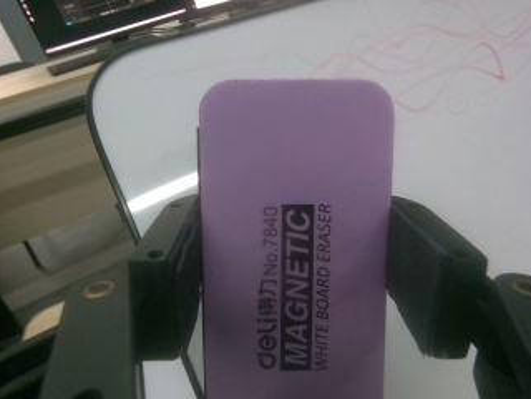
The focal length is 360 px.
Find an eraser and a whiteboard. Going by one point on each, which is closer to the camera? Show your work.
Eraser: pixel (297, 135), depth ≈ 9.0 cm
Whiteboard: pixel (490, 68), depth ≈ 21.2 cm
Comparison: 9.0 < 21.2
Closer to the camera: eraser
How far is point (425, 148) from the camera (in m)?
0.196
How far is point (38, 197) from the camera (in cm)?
128.6
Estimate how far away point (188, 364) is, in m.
0.163
